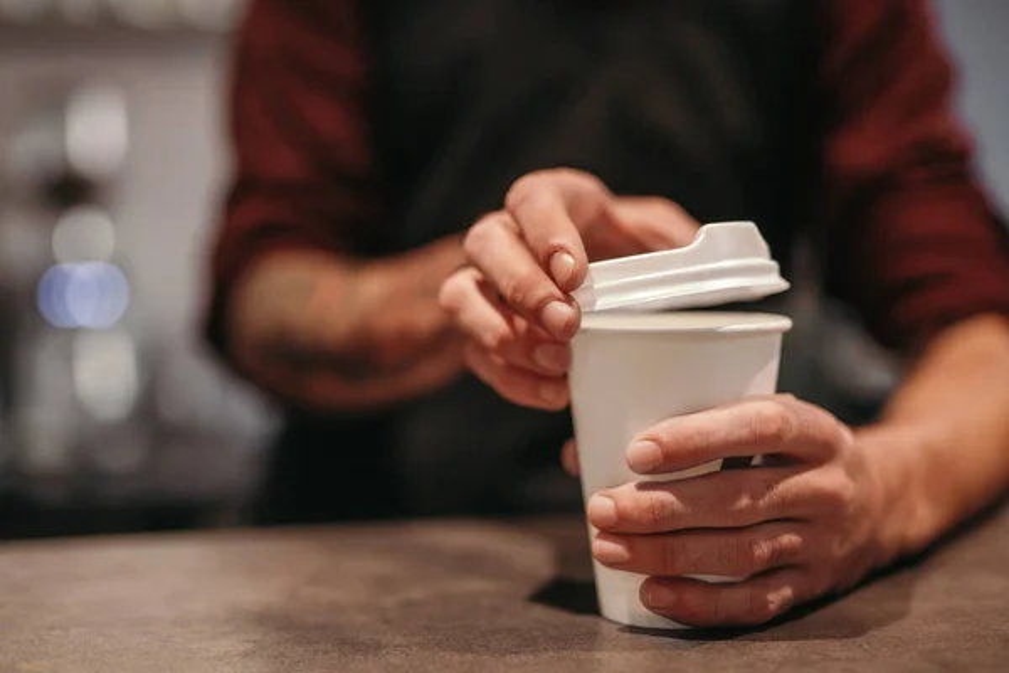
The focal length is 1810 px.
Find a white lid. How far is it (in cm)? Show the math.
Position in the image: (686, 273)
Endpoints: (574, 293), (772, 259)
Size in the image = sqrt((772 - 574)^2 + (293 - 259)^2) = 201 px
True size: about 8.0 cm
Distance = focal length * true size / size in the image = 1810 * 8.0 / 201 = 72.0 cm
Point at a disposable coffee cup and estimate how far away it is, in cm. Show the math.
Position in the image: (668, 364)
Endpoints: (601, 609), (722, 222)
Size in the image = sqrt((722 - 601)^2 + (609 - 222)^2) = 405 px
True size: about 16.2 cm
Distance = focal length * true size / size in the image = 1810 * 16.2 / 405 = 72.4 cm
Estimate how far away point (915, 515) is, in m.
0.843
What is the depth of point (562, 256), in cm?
71.7
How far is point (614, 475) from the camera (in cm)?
73.3
